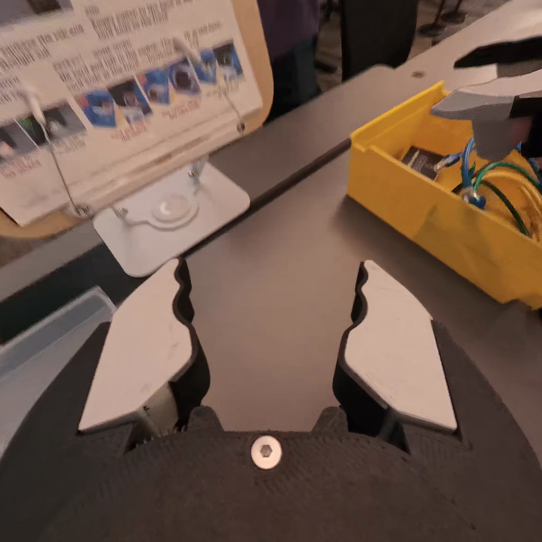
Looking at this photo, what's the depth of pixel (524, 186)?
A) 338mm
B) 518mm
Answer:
A) 338mm
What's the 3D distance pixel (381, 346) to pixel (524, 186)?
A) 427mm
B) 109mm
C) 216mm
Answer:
A) 427mm
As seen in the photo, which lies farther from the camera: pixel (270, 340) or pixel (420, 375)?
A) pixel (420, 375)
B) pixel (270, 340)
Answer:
B) pixel (270, 340)
